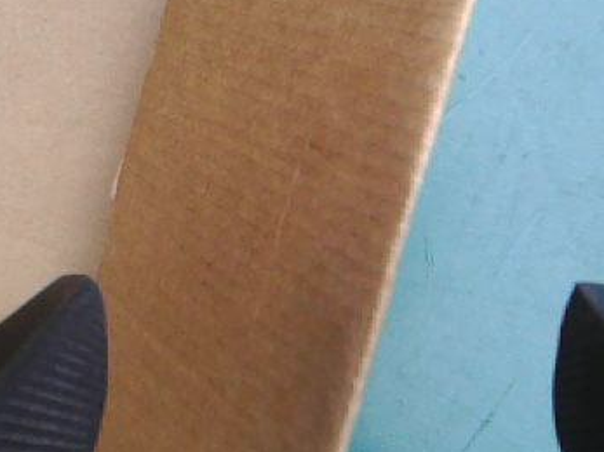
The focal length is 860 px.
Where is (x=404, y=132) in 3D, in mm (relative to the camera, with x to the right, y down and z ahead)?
(18, -16, 147)

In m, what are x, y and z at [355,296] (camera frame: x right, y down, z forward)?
(0.009, 0.012, 0.151)

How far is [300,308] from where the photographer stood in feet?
0.533

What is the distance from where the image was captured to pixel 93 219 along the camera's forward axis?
26.0 cm

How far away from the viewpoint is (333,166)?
16.2 centimetres

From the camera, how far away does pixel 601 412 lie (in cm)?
10.8

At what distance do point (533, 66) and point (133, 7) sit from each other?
0.398 feet

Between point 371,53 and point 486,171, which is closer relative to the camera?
point 371,53

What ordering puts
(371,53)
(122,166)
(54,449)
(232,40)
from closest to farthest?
1. (54,449)
2. (371,53)
3. (232,40)
4. (122,166)

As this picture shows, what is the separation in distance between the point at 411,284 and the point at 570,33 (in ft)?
0.295

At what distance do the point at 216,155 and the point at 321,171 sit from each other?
0.042 meters

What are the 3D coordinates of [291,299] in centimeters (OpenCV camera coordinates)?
(-0.2, 1.4, 16.5)

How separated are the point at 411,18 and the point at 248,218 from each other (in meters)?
0.057

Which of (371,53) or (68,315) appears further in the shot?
(371,53)

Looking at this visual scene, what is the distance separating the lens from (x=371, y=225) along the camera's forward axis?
150 millimetres

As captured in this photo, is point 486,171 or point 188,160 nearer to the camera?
point 188,160

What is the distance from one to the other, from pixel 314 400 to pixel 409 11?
0.071 meters

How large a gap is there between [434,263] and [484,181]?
2.9 centimetres

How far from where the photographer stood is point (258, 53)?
0.192m

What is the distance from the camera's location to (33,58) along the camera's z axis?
9.90 inches

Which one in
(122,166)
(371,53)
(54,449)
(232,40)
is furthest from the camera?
(122,166)

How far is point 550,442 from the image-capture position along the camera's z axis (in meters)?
0.274

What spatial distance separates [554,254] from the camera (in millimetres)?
265
